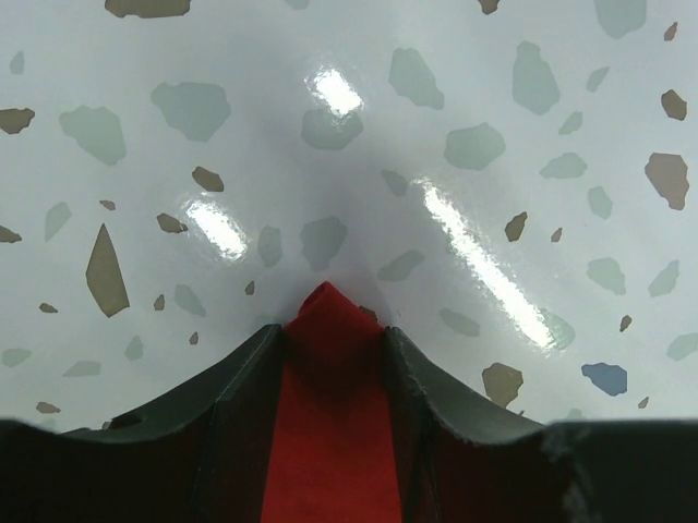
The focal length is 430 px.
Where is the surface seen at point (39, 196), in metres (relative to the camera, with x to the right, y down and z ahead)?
(-0.106, -0.023, 0.141)

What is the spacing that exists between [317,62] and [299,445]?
130 millimetres

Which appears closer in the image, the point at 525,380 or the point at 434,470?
the point at 434,470

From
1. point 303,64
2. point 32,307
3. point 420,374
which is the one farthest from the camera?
point 32,307

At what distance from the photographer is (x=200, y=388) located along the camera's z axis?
0.090 m

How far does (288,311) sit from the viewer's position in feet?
0.492

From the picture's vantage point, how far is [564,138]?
13.3 centimetres

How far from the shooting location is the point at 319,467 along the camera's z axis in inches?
6.12

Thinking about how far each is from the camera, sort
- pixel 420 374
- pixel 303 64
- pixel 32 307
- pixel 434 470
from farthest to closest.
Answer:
pixel 32 307 > pixel 303 64 > pixel 420 374 > pixel 434 470

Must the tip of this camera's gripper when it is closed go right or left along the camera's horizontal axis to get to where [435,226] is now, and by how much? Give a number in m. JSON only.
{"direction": "right", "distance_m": 0.035}

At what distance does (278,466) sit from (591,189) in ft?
0.482

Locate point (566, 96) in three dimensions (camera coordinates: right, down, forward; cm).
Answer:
(6.5, -5.2, 13.0)

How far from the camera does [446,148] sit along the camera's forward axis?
0.443ft

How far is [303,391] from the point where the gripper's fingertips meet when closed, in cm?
2.2

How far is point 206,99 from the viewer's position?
0.435 ft

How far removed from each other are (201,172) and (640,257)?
15.0cm

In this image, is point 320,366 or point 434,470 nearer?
point 434,470

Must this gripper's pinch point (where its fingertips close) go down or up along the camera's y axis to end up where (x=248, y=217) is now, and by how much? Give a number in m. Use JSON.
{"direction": "up", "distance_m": 0.040}

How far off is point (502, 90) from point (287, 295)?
0.096 m

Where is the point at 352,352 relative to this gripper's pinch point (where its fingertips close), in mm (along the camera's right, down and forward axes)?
(7, 5, -4)

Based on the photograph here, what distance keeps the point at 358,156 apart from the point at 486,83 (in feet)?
0.148

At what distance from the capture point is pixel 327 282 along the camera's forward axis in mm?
146

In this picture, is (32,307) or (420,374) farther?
(32,307)

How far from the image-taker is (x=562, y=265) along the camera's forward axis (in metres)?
0.144

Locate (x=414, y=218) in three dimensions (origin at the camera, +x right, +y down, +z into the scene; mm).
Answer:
(19, -15, 141)

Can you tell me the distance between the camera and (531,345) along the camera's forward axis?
15.2 centimetres

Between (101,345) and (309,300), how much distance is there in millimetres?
80
